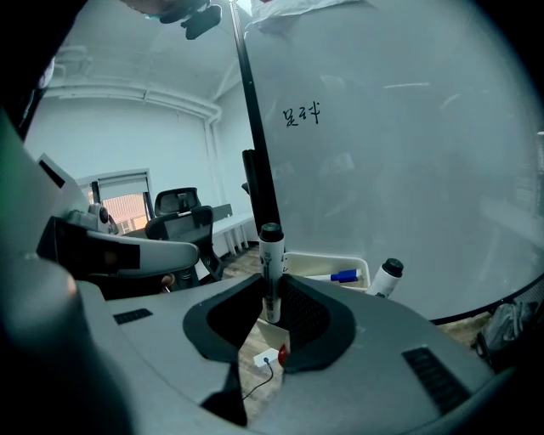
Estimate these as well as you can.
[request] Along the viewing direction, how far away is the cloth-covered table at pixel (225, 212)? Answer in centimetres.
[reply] This image doesn't seem to have a cloth-covered table in it.
[request] Give the pixel coordinates of a whiteboard marker.
[reply] (272, 271)
[request] Point to the blue marker, then give the depth in centimetres.
[reply] (344, 277), 13.7 centimeters
